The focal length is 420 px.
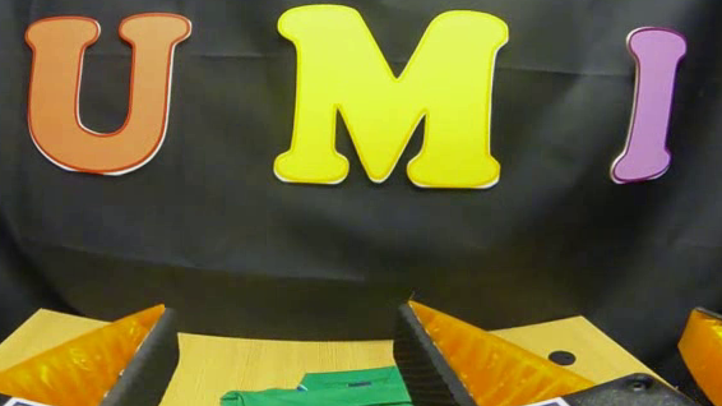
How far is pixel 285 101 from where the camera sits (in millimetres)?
509

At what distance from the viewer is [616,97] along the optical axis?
54.1cm

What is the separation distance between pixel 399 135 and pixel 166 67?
0.340 meters

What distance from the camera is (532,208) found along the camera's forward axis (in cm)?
60.3

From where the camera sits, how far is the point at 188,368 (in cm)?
51.3

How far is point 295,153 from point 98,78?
31.6 cm

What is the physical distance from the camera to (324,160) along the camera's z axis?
53.6 centimetres

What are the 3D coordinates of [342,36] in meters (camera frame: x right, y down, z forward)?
(-0.018, -0.245, 0.488)

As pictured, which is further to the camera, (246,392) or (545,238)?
(545,238)

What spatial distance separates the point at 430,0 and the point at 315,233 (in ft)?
1.314

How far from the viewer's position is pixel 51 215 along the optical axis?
19.58 inches

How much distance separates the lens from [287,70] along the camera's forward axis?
1.634 ft

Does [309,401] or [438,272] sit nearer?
[309,401]

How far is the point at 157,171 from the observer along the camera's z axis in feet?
1.674

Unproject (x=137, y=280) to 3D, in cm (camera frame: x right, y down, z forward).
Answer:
(-33.5, 14.9, 55.0)

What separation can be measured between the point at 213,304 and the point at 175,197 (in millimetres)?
200

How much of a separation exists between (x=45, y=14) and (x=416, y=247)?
703 millimetres

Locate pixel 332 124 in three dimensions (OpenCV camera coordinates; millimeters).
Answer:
(-37, -117, 523)

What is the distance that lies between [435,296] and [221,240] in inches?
13.54

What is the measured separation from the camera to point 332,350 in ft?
2.005
